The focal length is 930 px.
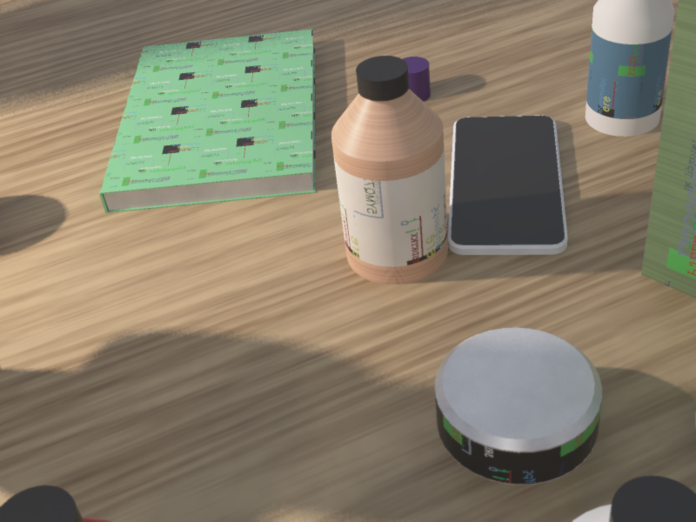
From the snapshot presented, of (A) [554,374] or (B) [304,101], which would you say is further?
(B) [304,101]

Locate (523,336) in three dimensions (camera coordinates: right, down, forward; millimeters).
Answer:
(95, 41, 502)

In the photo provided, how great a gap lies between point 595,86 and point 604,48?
0.034 metres

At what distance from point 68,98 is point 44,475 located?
424mm

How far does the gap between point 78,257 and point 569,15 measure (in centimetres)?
49.6

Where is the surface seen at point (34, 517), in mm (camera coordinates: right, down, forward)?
(-108, 88, 319)

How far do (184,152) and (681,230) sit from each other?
0.364 m

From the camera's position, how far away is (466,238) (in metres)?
0.612

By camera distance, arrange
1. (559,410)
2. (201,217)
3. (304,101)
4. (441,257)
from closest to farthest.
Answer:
1. (559,410)
2. (441,257)
3. (201,217)
4. (304,101)

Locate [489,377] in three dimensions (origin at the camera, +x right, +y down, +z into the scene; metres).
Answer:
(0.073, 0.060, 0.482)

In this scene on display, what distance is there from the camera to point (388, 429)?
50.7 cm

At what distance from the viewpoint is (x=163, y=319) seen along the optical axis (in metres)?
0.593

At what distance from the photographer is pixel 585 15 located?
85.4 cm

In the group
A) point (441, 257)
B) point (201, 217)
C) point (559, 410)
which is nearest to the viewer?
point (559, 410)

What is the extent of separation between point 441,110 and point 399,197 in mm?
220

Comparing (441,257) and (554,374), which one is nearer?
(554,374)

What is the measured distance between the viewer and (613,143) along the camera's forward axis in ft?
2.272

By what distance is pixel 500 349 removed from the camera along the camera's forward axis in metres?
0.497

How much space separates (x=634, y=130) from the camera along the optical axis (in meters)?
0.695

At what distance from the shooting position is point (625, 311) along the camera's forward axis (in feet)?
1.830

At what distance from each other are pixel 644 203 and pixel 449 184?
5.32 inches

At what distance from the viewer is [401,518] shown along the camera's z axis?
463 millimetres

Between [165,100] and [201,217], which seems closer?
[201,217]
